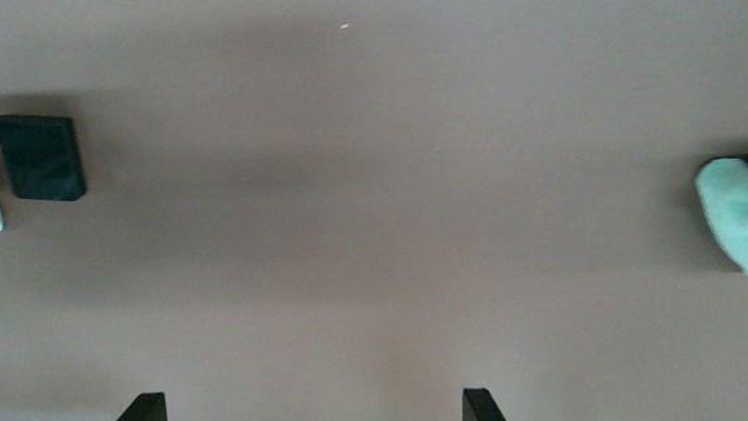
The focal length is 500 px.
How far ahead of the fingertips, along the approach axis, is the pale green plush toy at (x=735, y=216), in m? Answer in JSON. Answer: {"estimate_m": 0.243}
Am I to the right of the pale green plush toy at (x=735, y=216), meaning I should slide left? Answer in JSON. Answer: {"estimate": false}
